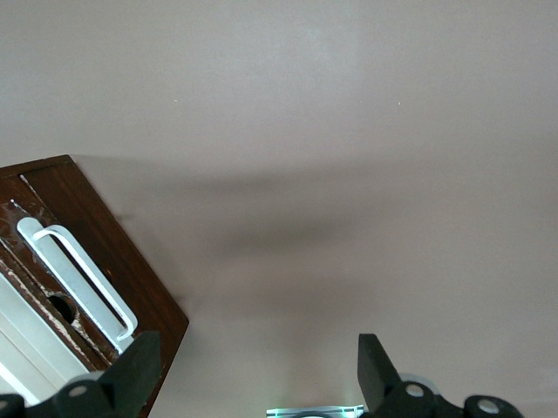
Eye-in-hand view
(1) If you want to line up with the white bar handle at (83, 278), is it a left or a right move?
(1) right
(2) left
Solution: (2) left
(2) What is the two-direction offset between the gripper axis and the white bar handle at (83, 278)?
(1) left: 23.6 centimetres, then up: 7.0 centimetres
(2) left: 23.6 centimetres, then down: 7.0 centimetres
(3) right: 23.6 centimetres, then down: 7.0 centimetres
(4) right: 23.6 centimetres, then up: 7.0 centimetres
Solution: (2) left: 23.6 centimetres, then down: 7.0 centimetres
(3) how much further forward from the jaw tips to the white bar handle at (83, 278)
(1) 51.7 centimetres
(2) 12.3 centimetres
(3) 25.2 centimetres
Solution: (3) 25.2 centimetres
